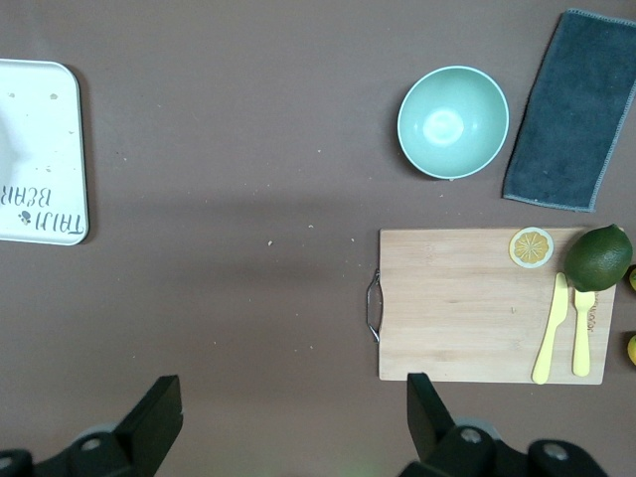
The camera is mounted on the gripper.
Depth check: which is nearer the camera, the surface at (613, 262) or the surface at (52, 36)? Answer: the surface at (613, 262)
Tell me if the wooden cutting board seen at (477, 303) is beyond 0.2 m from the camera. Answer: yes
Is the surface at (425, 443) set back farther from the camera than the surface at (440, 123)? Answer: no
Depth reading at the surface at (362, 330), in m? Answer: 0.591 m
